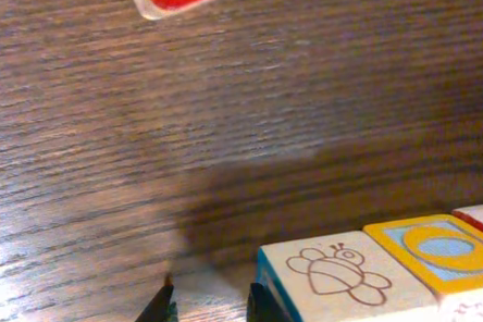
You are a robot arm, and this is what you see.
<question>Which direction along each gripper axis, and how far, to get the fingertips on the animal seen at <336, 274> (cm)? Answer in JSON. Count left and up and forward as positive.</question>
<answer>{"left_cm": -3.0, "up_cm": 1.4, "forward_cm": -0.5}</answer>
